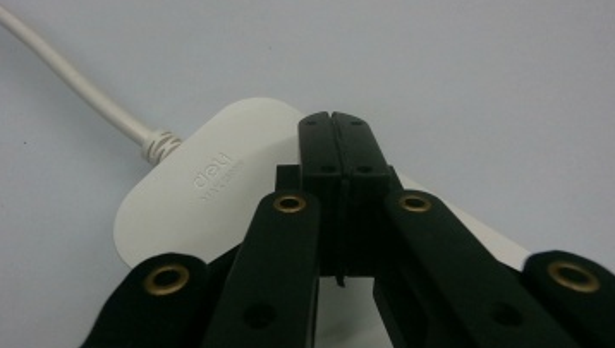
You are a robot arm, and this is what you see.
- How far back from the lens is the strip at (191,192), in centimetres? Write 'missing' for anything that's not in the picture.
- 10.3 cm
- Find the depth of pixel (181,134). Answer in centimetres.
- 15.5 cm
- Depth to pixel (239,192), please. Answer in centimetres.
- 10.4 cm
